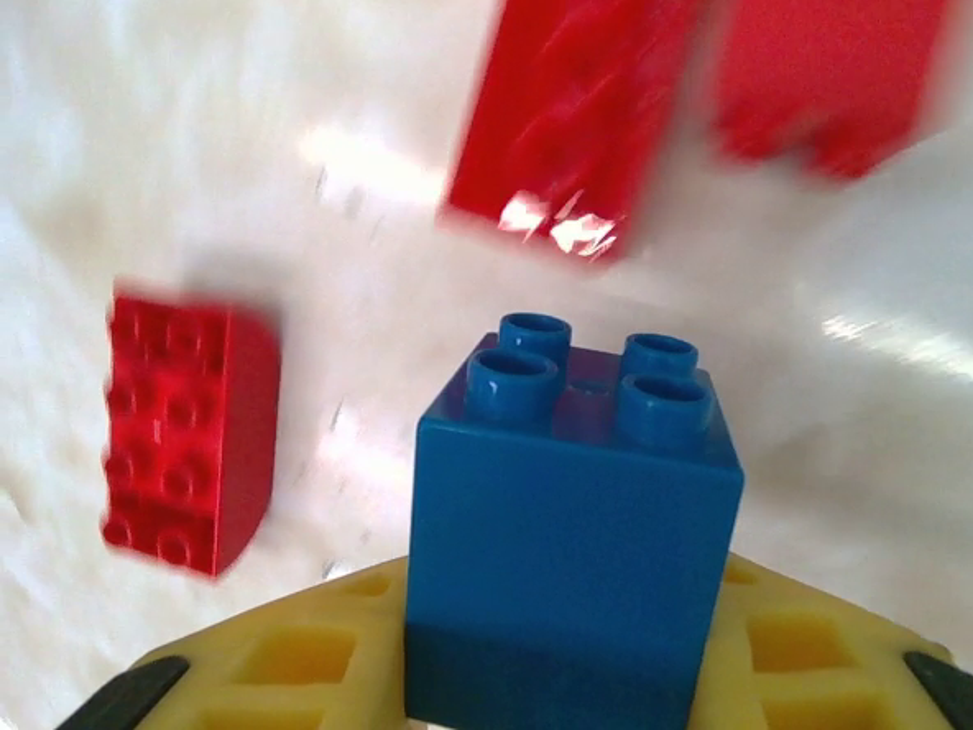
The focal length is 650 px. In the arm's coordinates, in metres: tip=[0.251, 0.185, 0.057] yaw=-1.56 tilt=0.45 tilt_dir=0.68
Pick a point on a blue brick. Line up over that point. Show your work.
Blue brick: at (567, 533)
Going straight down, the gripper lands at: (530, 586)
Gap right in the image ≈ 0.011 m
Gap up in the image ≈ 0.020 m
Image right, in the arm's axes = (cos(yaw), sin(yaw)) = (cos(-1.56), sin(-1.56)) = (0.011, -1.000)
Image up, in the arm's axes = (-sin(yaw), cos(yaw)) = (1.000, 0.011)
Move = gap right × image right + gap up × image up = 0.011 × (0.011, -1.000) + 0.020 × (1.000, 0.011) = (0.020, -0.011) m
Goal = tip + move = (0.251, 0.185) + (0.020, -0.011) = (0.271, 0.174) m
Length of the move = √(0.020² + (-0.011)²) = 0.023 m
Lined up before moving (within 0.02 m)? 0.023 ≥ 0.02, so no
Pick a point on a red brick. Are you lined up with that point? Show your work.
Red brick: at (189, 434)
Going straight down, the gripper lands at: (530, 586)
Gap right in the image ≈ -0.087 m
Gap up in the image ≈ 0.010 m
Image right, in the arm's axes = (cos(yaw), sin(yaw)) = (cos(-1.56), sin(-1.56)) = (0.011, -1.000)
Image up, in the arm's axes = (-sin(yaw), cos(yaw)) = (1.000, 0.011)
Move = gap right × image right + gap up × image up = -0.087 × (0.011, -1.000) + 0.010 × (1.000, 0.011) = (0.009, 0.087) m
Goal = tip + move = (0.251, 0.185) + (0.009, 0.087) = (0.260, 0.272) m
Length of the move = √(0.009² + 0.087²) = 0.087 m
Lined up (within 0.02 m)? 0.087 ≥ 0.02, so no
